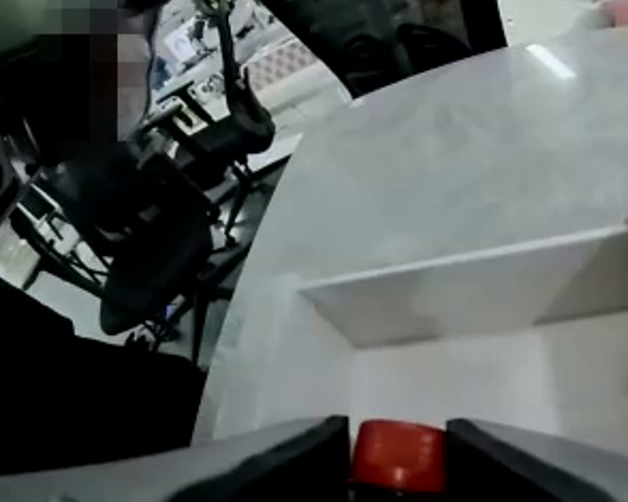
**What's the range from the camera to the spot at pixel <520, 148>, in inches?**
Maybe 8.9 in.

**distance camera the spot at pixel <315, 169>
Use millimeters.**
The depth is 376 mm.

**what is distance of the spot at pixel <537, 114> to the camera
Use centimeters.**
About 24.1 cm.

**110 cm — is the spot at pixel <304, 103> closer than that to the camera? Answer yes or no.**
No

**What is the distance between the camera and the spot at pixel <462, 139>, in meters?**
0.272 m, roughly.

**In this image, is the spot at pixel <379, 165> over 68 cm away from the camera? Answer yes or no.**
No

